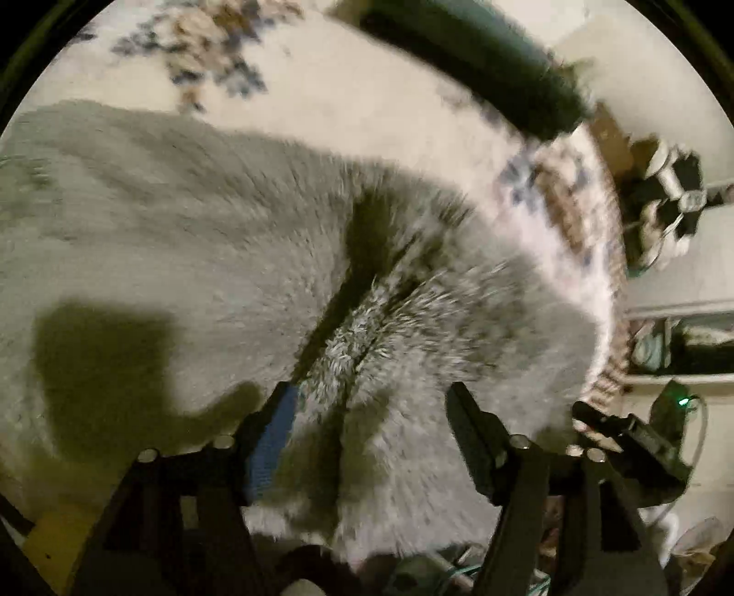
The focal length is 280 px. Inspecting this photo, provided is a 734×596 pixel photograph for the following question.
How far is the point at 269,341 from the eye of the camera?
141mm

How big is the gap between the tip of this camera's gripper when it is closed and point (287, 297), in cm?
6.3

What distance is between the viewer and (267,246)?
0.459 feet

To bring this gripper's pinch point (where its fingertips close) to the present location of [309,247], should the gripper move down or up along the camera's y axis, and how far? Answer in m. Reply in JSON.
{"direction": "up", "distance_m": 0.071}

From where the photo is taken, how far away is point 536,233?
0.24m

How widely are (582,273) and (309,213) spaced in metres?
0.36

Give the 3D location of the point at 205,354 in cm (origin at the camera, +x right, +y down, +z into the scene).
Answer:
(-8.4, 2.1, 12.5)

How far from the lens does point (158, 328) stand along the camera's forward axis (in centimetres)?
11.3

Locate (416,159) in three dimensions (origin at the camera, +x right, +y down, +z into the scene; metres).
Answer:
(0.033, -0.110, 0.179)

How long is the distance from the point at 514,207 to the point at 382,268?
16.3cm

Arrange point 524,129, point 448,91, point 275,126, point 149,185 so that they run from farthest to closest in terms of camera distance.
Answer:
1. point 524,129
2. point 448,91
3. point 275,126
4. point 149,185

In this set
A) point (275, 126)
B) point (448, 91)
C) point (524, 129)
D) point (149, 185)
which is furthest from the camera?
point (524, 129)

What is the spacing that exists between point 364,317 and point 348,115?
137 millimetres

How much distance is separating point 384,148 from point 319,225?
0.07 meters

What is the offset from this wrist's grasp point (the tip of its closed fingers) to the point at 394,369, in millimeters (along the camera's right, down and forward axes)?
(15, -2, 34)

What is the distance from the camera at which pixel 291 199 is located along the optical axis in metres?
0.14

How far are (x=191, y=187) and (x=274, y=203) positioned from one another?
0.159 feet

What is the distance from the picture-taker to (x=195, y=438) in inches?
4.67

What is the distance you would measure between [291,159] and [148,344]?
0.13 m

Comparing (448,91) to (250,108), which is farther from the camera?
(448,91)

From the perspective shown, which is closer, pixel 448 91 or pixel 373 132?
pixel 373 132

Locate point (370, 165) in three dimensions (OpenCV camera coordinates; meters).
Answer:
(0.001, -0.095, 0.163)

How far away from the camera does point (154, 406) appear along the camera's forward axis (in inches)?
4.32

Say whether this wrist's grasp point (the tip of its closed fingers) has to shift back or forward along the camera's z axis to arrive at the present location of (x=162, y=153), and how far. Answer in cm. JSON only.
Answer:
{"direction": "back", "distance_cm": 2.6}

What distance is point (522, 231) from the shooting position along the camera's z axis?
0.760ft

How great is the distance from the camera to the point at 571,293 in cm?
27.4

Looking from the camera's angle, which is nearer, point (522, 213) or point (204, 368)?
point (204, 368)
